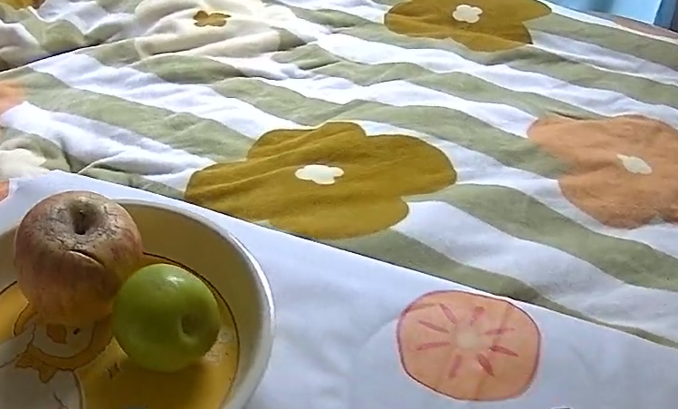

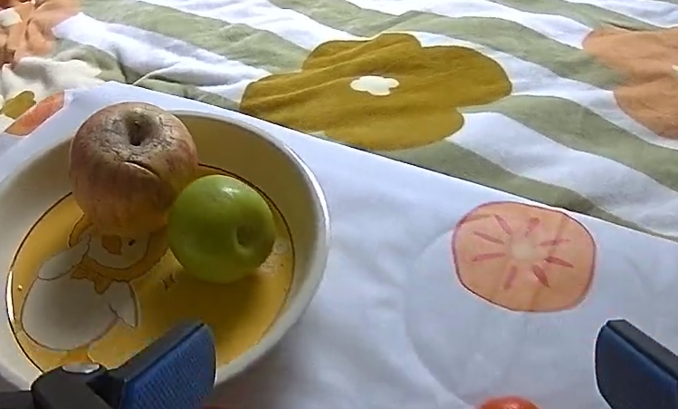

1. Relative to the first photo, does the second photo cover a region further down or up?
Down.
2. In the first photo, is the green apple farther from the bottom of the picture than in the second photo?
No.
